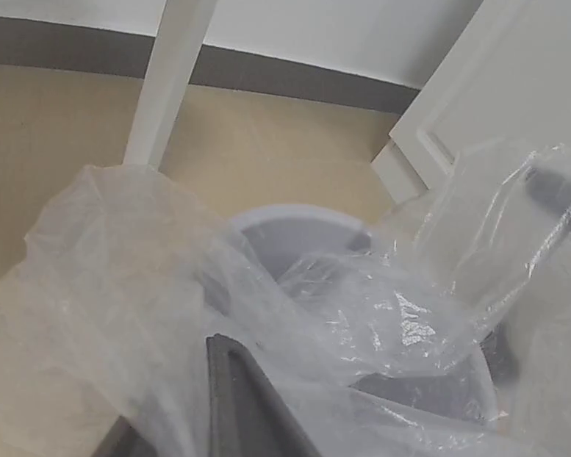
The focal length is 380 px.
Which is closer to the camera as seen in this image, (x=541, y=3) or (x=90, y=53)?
(x=541, y=3)

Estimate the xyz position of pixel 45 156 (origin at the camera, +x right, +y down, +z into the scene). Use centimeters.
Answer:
(-32.9, -9.0, 44.8)

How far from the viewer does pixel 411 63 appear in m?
0.914

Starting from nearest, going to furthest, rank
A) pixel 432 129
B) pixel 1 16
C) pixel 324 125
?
pixel 1 16, pixel 432 129, pixel 324 125

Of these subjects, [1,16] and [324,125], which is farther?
[324,125]

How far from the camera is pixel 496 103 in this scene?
22.25 inches

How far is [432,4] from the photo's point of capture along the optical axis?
779 mm

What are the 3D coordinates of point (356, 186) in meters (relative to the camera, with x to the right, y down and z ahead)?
(0.138, -0.078, 0.749)

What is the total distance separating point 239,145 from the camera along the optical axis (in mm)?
659

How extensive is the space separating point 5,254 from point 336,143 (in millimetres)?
658

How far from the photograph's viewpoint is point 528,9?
485 millimetres

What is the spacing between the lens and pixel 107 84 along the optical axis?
588mm

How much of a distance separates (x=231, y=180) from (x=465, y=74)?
436 millimetres

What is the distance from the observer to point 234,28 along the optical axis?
25.11 inches

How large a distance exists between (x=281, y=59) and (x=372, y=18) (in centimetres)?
22.5

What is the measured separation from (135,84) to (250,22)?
9.83 inches

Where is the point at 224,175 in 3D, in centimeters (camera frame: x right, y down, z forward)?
(-9.6, -8.3, 59.7)

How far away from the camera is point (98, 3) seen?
0.489 m

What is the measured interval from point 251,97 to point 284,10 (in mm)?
197

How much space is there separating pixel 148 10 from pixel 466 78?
1.828 ft

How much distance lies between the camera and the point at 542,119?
509 mm

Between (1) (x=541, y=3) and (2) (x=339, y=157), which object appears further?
(2) (x=339, y=157)

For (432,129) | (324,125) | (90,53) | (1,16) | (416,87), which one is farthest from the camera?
(416,87)
